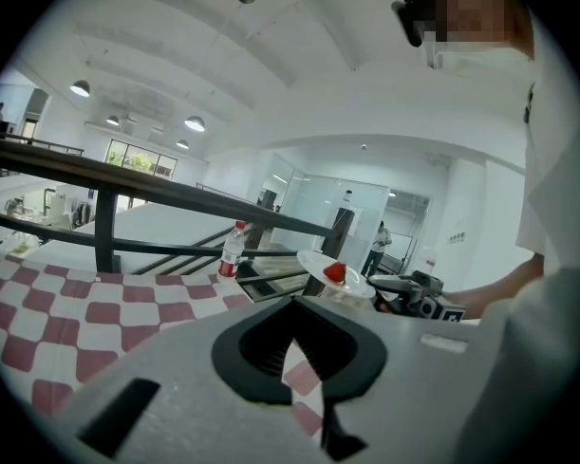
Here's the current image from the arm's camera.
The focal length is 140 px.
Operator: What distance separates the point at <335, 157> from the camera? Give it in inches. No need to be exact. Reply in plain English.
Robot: Relative to the camera, the point at <335, 157> sits at a depth of 154in.
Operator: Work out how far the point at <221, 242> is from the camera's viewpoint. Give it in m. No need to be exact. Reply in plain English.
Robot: In this image, the depth of the point at <221, 242> is roughly 2.15m.
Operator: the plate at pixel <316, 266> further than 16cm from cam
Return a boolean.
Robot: True
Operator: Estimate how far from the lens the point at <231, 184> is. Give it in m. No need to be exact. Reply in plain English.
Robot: The depth of the point at <231, 184> is 3.76m.
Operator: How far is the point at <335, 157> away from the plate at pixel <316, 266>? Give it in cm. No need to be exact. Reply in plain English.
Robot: From the point at <335, 157> to the plate at pixel <316, 266> it is 451cm.
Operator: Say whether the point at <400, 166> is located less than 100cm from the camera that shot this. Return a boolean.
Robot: False
